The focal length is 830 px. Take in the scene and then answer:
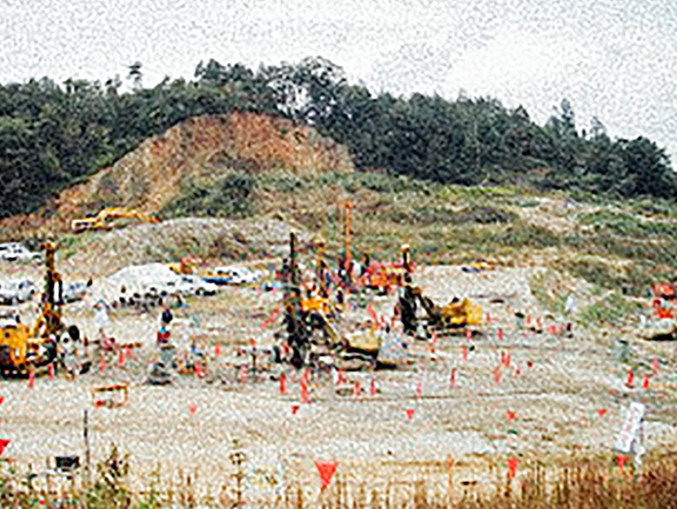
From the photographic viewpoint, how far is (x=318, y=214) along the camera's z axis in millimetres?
67962

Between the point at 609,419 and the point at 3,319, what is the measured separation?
74.3 feet

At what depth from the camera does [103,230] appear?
204ft

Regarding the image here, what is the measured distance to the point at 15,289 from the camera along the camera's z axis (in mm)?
38094

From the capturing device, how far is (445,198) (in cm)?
7797

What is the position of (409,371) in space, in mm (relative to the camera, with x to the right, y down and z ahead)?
(2010, 3279, 23534)

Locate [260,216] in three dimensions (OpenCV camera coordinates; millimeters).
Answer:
(-6266, -3077, 67365)

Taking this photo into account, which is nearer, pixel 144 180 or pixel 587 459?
pixel 587 459

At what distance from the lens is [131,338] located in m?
28.8

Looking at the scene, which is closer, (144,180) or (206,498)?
(206,498)

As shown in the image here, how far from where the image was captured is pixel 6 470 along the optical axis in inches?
502

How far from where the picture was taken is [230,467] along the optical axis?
46.4ft

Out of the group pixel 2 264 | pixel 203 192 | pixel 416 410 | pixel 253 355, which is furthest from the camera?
pixel 203 192

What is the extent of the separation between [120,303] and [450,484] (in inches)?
1041

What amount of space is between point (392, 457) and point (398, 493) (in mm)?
3709

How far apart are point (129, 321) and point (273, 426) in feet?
55.9

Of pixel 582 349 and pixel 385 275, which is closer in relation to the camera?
pixel 582 349

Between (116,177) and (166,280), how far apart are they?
40.0 meters

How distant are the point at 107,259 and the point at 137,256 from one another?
5.71ft

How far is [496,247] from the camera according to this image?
200 feet

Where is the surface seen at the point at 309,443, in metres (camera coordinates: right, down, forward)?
(-0.57, 3.63, 16.06)

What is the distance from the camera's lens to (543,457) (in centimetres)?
1554

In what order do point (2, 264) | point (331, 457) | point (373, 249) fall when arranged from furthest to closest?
point (373, 249) > point (2, 264) > point (331, 457)
